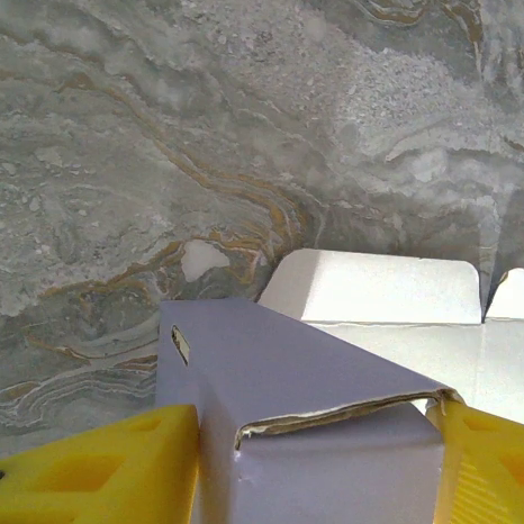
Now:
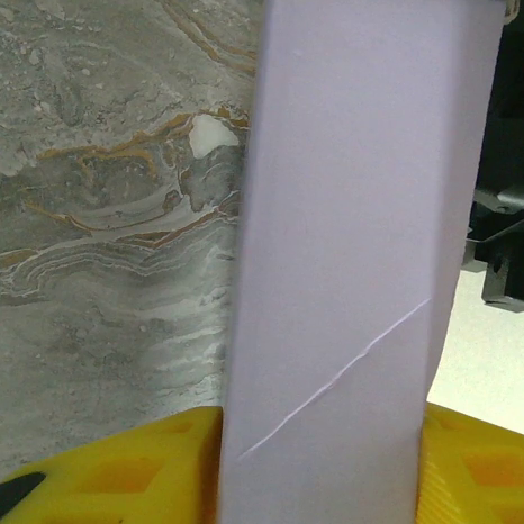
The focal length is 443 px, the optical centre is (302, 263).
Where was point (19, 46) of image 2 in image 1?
[21, 196]
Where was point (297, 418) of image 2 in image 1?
out of view
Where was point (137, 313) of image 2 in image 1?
hidden
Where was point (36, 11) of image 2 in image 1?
[36, 162]
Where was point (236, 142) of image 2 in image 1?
[227, 262]
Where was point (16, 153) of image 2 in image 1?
[19, 294]
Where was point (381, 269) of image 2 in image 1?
out of view
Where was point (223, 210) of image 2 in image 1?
hidden
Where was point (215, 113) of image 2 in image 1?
[206, 237]
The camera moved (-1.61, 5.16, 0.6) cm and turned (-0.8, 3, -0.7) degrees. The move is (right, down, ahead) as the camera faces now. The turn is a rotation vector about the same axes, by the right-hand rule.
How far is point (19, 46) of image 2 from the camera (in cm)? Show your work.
Same point in image 1: (21, 196)
Lens distortion: small
Corrected for the turn = (21, 196) rotated by (0.8, -3, 0.7) degrees = (-12, 183)
Shift in y = 183 - 46 = 137 px
Pixels from centre = 183 - 263 = -80 px
Depth = (focal length · move down - pixels from centre · move ahead) / shift = (443 · 5.16 - (-80) · 0.6) / 137 = (2285.88 - (-48)) / 137 = 2333.88 / 137 = 17.0 cm
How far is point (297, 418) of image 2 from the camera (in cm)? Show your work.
Same point in image 1: out of view, so can't triangulate
Estimated depth ≈ 7.5 cm
